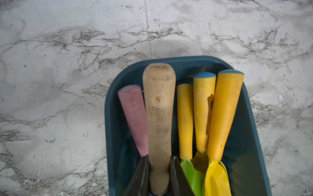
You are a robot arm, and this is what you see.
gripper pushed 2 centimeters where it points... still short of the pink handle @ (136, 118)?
Yes.
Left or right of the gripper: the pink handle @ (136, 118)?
The answer is left.
